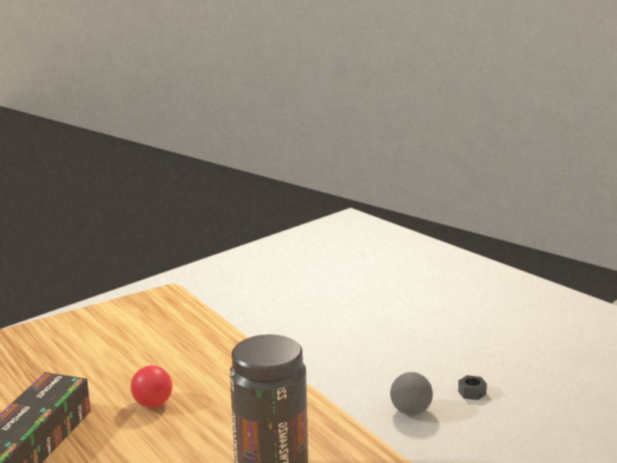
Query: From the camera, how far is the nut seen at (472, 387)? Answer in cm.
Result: 109.8
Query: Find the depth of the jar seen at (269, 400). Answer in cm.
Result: 90.6
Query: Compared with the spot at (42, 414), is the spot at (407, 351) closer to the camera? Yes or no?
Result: no
